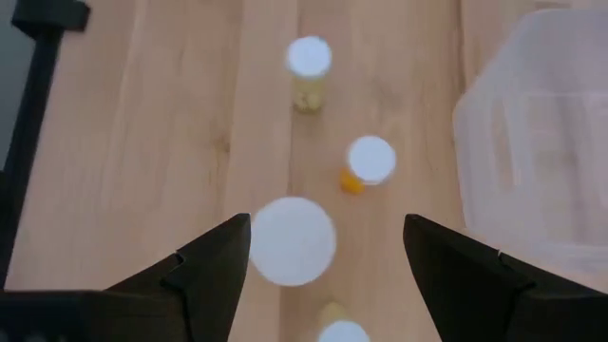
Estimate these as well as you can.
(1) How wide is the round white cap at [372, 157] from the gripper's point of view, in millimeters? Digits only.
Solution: 25
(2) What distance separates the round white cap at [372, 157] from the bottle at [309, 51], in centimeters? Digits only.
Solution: 7.3
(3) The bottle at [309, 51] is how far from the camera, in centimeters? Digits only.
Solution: 18.1
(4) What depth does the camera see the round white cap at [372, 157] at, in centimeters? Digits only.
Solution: 16.6
